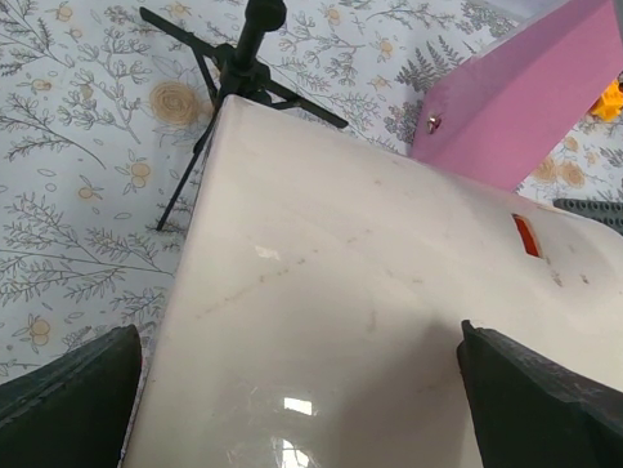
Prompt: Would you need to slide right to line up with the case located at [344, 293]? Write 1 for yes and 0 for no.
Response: 1

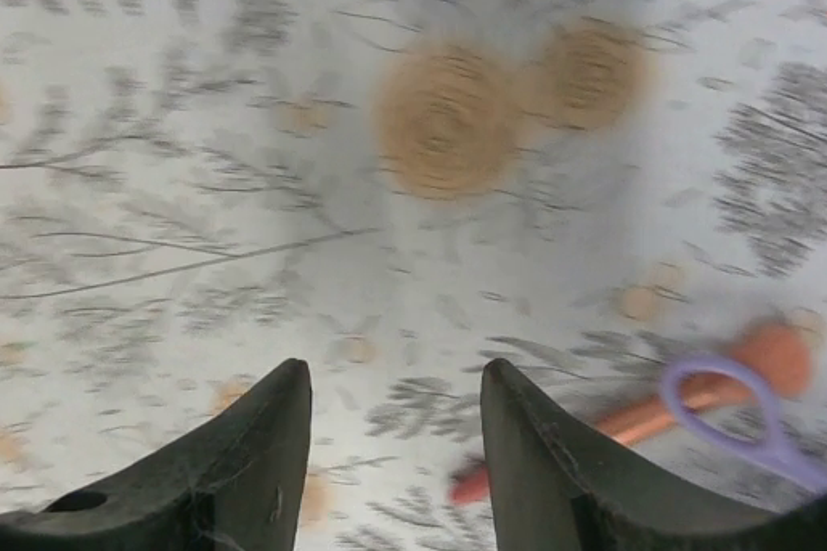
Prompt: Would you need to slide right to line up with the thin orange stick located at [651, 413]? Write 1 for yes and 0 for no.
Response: 1

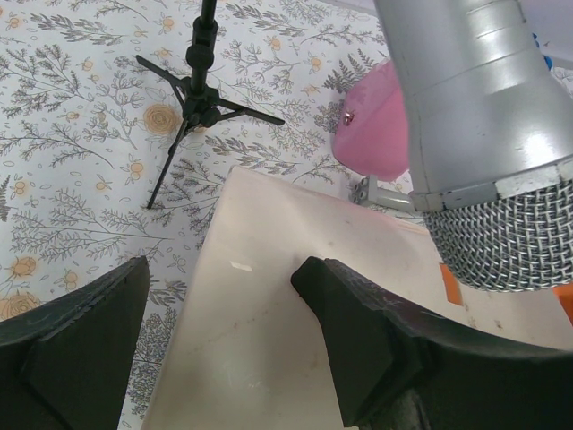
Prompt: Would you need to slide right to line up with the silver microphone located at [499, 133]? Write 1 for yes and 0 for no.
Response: 1

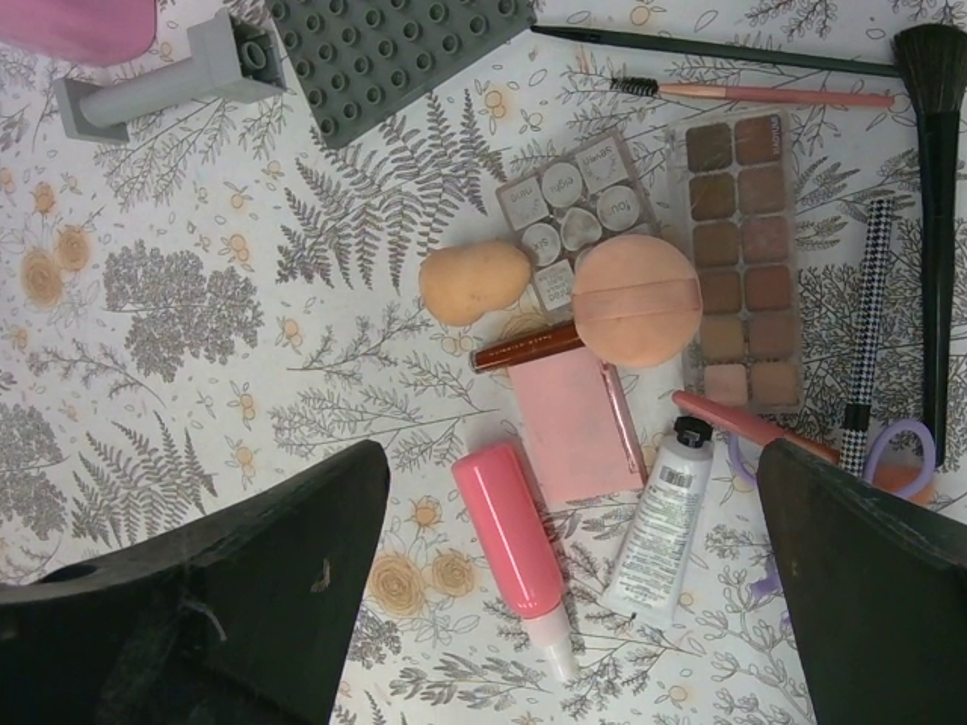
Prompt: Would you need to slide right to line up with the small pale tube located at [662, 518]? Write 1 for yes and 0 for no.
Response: 1

